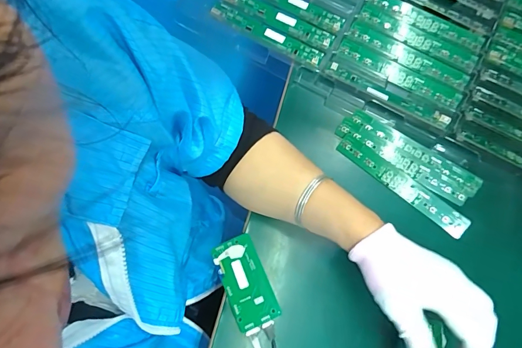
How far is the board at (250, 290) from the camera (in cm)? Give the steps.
Edges: (227, 240), (263, 328)
True size ~ 10.5 cm
Size in pixels = sqrt((263 - 227)**2 + (328 - 240)**2) = 95 px
Focal length ~ 370 px
Depth = focal length * true size / size in pixels = 370 * 10.5 / 95 = 40.9 cm
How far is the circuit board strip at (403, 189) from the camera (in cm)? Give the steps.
Edges: (341, 140), (464, 231)
True size ~ 19.4 cm
Size in pixels = sqrt((464 - 341)**2 + (231 - 140)**2) = 153 px
Depth = focal length * true size / size in pixels = 370 * 19.4 / 153 = 46.9 cm
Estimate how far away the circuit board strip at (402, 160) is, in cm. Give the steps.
Edges: (342, 120), (473, 194)
True size ~ 19.4 cm
Size in pixels = sqrt((473 - 342)**2 + (194 - 120)**2) = 150 px
Depth = focal length * true size / size in pixels = 370 * 19.4 / 150 = 47.9 cm
